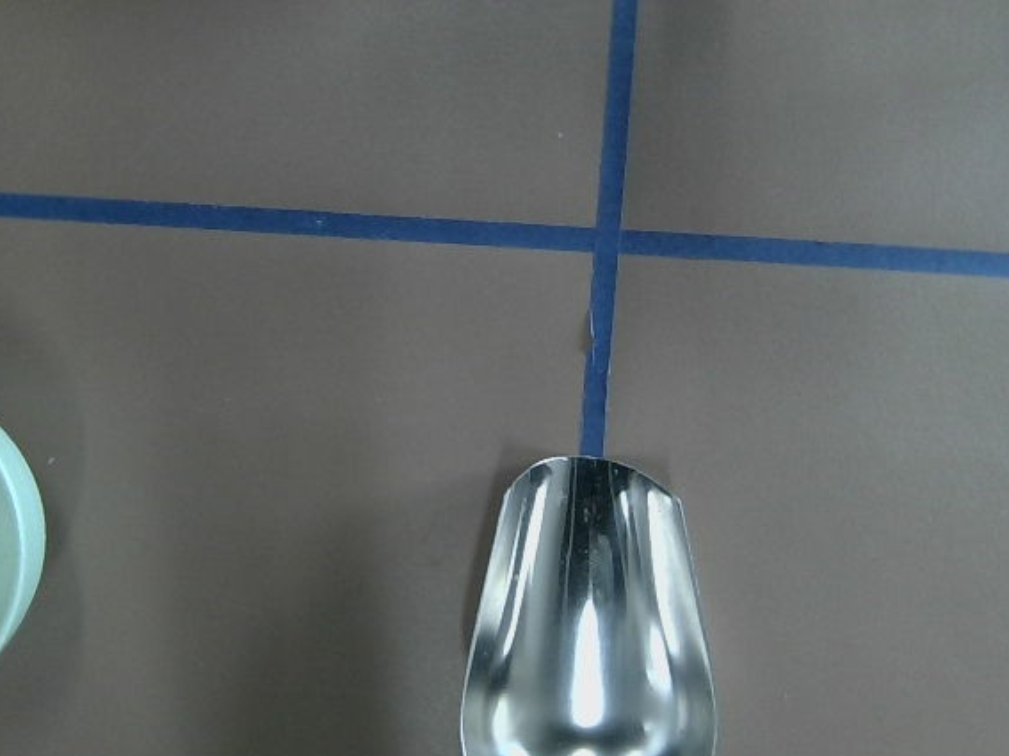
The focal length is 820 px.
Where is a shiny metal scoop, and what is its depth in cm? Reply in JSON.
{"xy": [588, 728], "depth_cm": 31.8}
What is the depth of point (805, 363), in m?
0.336
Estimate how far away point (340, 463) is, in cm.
34.0
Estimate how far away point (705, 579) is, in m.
0.341
